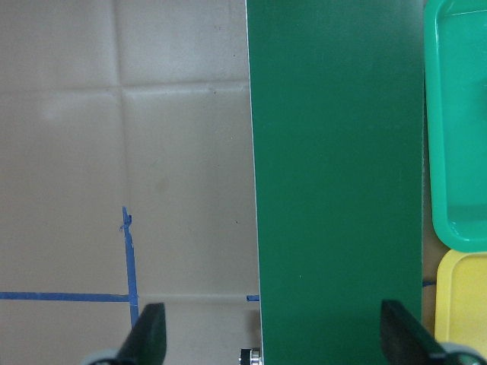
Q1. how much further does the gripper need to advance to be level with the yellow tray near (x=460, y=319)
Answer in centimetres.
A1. 21.8

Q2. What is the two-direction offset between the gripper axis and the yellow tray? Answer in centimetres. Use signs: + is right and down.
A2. [22.6, 11.5]

